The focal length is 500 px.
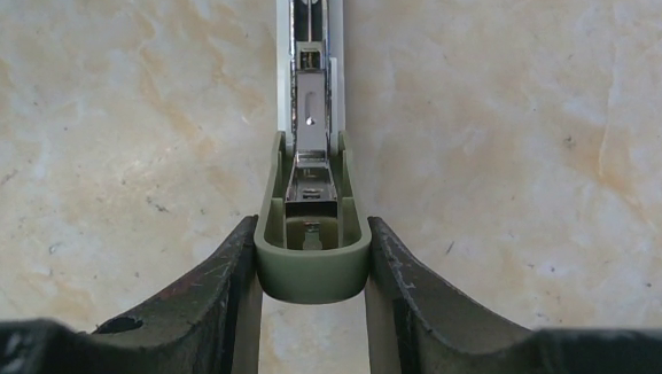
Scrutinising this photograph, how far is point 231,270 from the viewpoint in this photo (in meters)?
0.102

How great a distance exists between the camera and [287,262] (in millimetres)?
114

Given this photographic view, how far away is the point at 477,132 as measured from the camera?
0.827 ft

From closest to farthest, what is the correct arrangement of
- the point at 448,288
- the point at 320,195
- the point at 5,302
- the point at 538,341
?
the point at 538,341
the point at 448,288
the point at 320,195
the point at 5,302

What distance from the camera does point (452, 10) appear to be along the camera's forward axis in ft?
0.815

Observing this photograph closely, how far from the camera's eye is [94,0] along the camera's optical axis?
0.759ft

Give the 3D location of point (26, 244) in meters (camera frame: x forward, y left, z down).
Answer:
(0.233, 0.143, 0.027)

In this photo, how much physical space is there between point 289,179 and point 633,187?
20.0 cm

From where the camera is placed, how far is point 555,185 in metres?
0.257

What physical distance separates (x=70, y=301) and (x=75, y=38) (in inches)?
4.91

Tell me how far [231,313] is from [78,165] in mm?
178

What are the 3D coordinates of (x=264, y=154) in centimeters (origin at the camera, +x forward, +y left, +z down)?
(24.2, 3.2, -1.6)

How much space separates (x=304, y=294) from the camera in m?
0.117

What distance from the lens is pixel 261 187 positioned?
24.3 centimetres

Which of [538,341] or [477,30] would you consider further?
[477,30]

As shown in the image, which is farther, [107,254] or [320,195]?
[107,254]

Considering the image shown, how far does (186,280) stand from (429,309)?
0.156 feet

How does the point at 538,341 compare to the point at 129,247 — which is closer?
the point at 538,341

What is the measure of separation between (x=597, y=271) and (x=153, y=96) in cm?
24.3

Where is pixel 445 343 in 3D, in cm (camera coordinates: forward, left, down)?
(6.3, -1.4, 2.0)

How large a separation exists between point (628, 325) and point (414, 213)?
13.1 cm

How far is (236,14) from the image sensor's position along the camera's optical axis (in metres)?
0.238

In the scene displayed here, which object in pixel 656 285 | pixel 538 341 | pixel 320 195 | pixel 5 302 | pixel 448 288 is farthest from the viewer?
pixel 656 285
